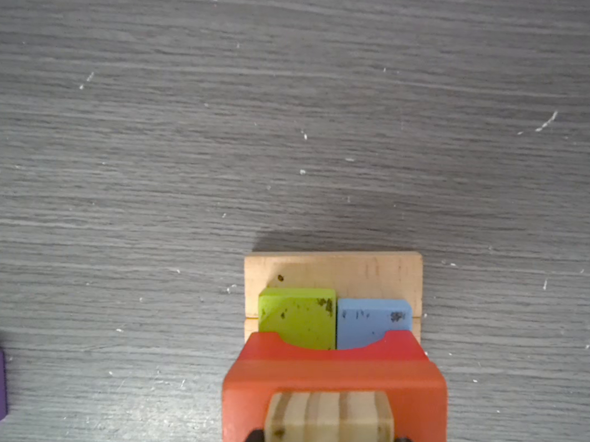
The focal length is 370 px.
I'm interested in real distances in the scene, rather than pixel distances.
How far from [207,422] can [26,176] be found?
13.2 cm

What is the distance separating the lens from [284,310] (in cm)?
14.0

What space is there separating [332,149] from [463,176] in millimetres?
59

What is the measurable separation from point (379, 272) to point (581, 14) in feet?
0.438

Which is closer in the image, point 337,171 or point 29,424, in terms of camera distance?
point 337,171

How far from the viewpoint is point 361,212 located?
164 mm

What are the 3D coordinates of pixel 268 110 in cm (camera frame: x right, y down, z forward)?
(-1.0, -4.5, 16.7)

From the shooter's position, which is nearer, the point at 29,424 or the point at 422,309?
the point at 422,309

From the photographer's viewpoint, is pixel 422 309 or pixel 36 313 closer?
pixel 422 309

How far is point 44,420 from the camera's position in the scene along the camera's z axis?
189 millimetres

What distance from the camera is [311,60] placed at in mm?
164

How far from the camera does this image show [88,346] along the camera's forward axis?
184mm

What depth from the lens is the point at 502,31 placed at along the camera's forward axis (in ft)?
0.501

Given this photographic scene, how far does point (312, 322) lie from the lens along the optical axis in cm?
13.8

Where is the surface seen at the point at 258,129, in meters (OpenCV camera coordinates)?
(-0.015, -0.037, 0.168)

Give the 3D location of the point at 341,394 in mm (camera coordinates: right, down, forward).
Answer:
(12, 42, 93)

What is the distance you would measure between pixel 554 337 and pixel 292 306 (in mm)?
122

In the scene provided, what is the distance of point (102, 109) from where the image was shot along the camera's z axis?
177mm

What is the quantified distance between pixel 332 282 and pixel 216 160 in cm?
7.2

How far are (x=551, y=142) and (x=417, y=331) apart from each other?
97 mm

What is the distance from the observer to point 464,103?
15.6 centimetres
